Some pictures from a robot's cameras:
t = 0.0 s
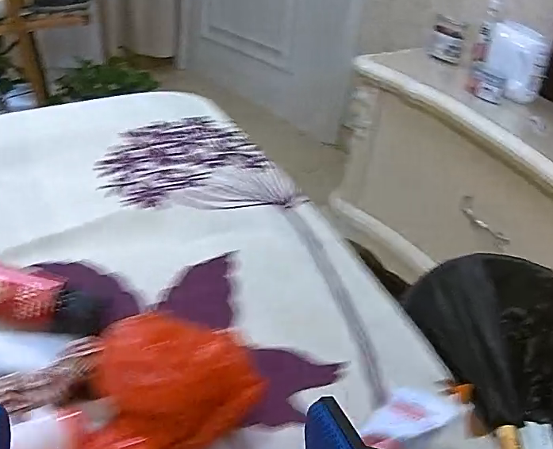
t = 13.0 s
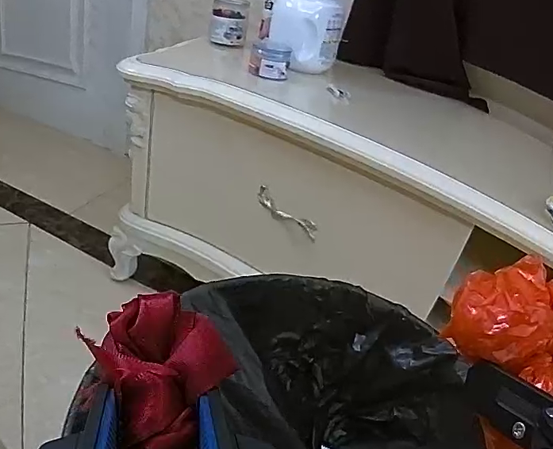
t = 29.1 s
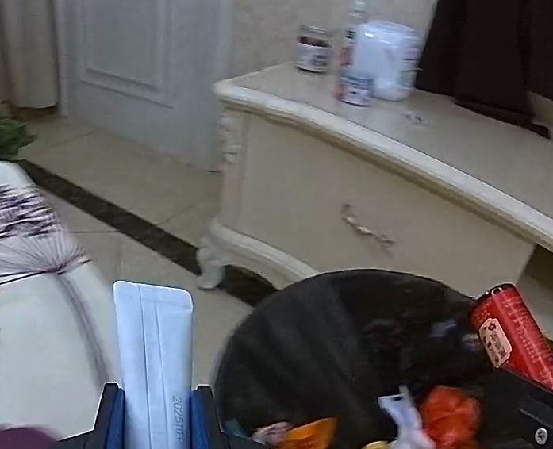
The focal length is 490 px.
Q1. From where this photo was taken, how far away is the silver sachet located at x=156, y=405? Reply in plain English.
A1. 11.1 cm.

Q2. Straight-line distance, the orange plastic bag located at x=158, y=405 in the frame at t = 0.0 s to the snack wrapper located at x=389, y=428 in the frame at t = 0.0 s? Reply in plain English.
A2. It comes to 8.2 cm.

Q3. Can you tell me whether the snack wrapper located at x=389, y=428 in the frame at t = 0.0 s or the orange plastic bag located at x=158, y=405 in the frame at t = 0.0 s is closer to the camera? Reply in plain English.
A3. The orange plastic bag is in front.

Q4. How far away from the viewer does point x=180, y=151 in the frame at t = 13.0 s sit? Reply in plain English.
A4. Around 88.5 cm.

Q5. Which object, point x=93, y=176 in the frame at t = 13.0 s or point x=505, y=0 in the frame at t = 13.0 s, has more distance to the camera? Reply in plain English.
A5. Point x=93, y=176 in the frame at t = 13.0 s sits farther back.

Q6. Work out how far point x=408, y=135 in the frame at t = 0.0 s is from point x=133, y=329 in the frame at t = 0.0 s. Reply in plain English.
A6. approx 89.3 cm

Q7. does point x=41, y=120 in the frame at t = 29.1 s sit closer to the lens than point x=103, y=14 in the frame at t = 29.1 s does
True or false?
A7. False.

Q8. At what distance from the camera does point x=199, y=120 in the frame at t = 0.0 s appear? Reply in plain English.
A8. The depth is 36.0 cm.

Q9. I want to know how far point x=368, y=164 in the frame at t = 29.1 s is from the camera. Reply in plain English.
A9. 85.5 cm or so.

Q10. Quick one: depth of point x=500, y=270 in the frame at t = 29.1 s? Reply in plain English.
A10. Close to 76.9 cm.

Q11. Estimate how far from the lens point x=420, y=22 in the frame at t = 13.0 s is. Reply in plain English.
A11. It's roughly 98.0 cm from the lens.

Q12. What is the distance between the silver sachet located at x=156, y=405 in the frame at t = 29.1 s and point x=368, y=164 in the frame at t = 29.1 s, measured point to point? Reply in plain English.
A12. ~78.3 cm

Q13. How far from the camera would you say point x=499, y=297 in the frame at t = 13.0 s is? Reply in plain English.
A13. 15.9 cm, roughly.

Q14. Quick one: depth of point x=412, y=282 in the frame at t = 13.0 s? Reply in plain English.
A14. Depth: 77.7 cm.

